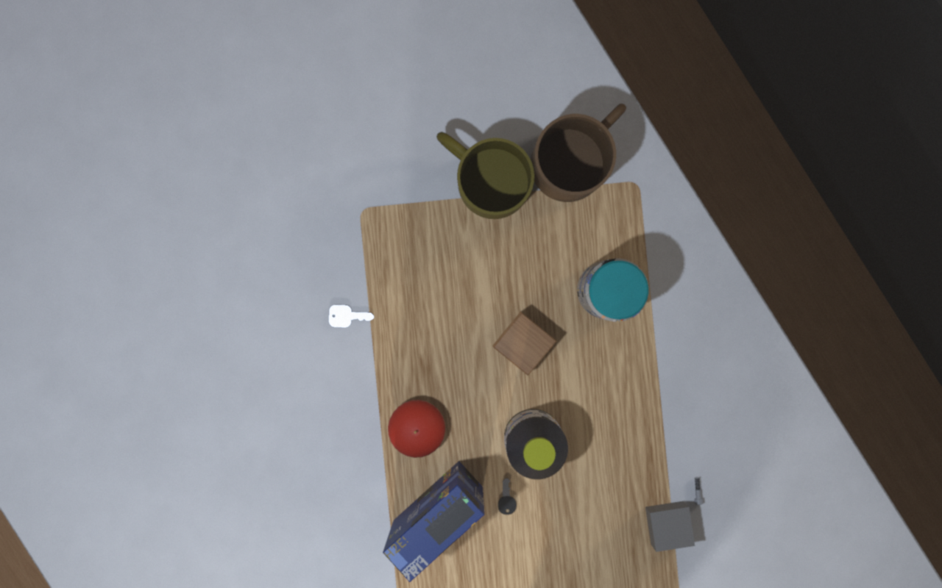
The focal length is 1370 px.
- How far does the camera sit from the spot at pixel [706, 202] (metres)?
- 2.08 metres
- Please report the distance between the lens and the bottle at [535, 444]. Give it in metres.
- 1.31 metres
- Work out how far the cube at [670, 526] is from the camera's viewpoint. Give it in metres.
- 1.42 metres
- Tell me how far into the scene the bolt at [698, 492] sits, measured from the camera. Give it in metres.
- 1.45 metres
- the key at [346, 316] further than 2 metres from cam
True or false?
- false
